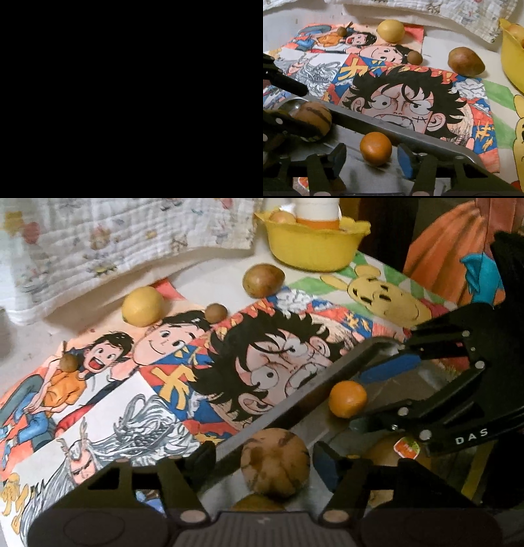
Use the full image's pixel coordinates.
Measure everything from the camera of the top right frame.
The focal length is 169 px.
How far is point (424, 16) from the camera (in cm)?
34.5
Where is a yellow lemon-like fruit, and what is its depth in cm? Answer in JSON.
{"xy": [390, 31], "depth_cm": 34.2}
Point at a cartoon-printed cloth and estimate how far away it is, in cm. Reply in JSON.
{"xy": [414, 96], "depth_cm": 24.8}
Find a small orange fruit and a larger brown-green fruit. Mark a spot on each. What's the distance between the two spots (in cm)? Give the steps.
Small orange fruit: at (376, 148), depth ~ 16.6 cm
Larger brown-green fruit: at (465, 62), depth ~ 25.1 cm
Gap across the image ~ 19.7 cm
Depth gap = 25.1 - 16.6 = 8.5 cm
Straight-line distance = sqrt(gap across the image**2 + depth gap**2) = sqrt(19.7**2 + 8.5**2) = 21.5 cm
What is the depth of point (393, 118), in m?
0.224
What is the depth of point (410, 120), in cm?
21.9
